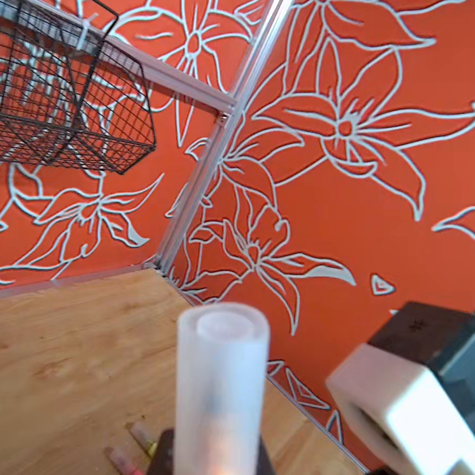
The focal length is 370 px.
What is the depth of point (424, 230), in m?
0.631
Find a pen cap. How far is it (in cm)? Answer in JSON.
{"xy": [223, 331], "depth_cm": 6.3}
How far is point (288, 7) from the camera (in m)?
0.733
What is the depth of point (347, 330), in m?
0.716
